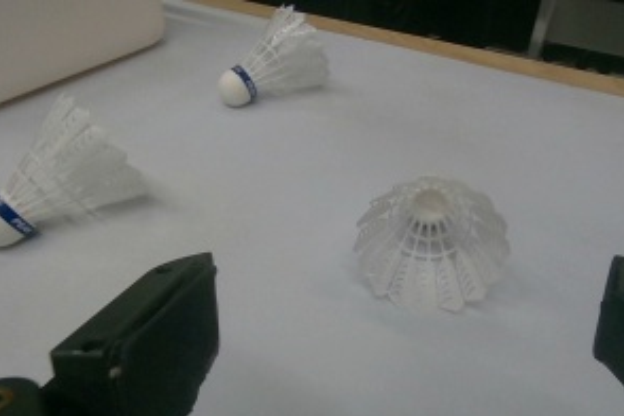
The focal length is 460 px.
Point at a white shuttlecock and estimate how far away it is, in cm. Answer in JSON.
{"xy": [75, 175], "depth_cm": 22.4}
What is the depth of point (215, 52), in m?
0.430
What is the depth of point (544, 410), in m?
0.180
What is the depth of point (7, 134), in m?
0.313
